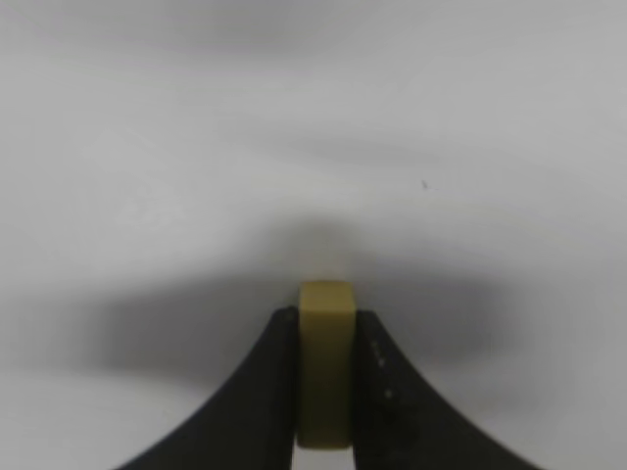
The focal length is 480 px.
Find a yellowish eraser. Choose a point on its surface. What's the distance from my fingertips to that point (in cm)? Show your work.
Where the fingertips would meet: at (324, 360), depth ≈ 12.0 cm
Yellowish eraser: at (323, 376), depth ≈ 10.6 cm
Ahead = object depth - fingertip depth = 10.6 - 12.0 = -1.4 cm
Right of the fingertips ≈ 0.0 cm
Down from the fingertips ≈ -0.1 cm
Distance = sqrt(ahead^2 + right^2 + down^2) = sqrt((-1.4)^2 + 0.0^2 + (-0.1)^2) = 1.4 cm
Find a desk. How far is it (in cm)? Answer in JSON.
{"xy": [313, 117], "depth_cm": 11.6}
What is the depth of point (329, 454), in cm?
13.0
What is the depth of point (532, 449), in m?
0.132
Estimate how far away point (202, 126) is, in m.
0.115
